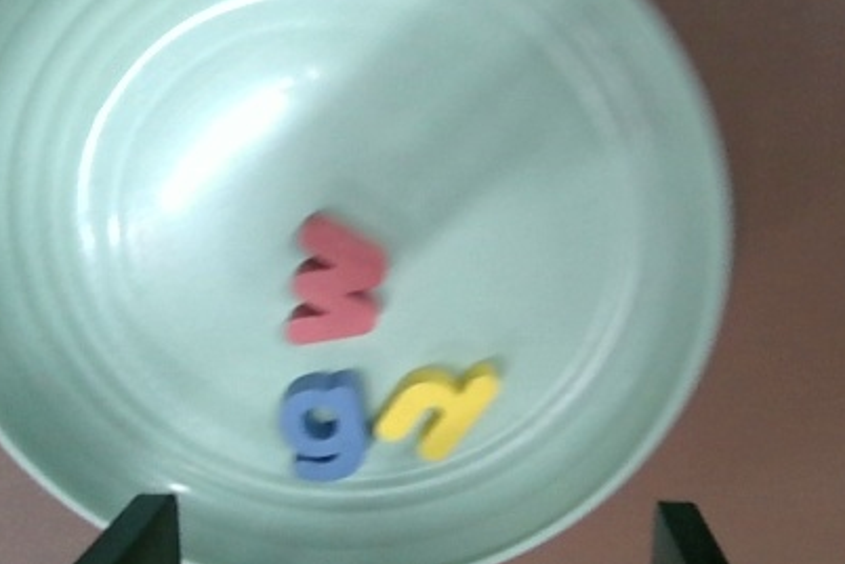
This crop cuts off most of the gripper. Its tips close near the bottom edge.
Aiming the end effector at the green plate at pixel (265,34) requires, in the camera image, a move up.
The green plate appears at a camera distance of 20.0 centimeters.
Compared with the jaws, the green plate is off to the left.
